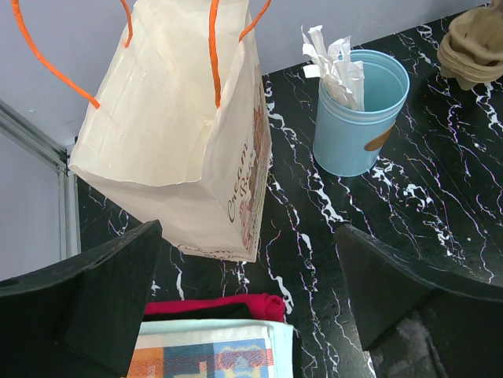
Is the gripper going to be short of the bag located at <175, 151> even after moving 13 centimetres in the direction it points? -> yes
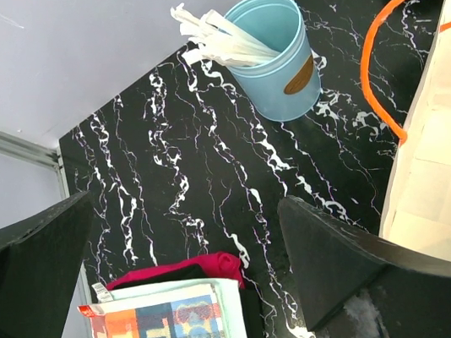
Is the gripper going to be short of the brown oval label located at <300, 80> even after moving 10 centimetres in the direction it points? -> yes
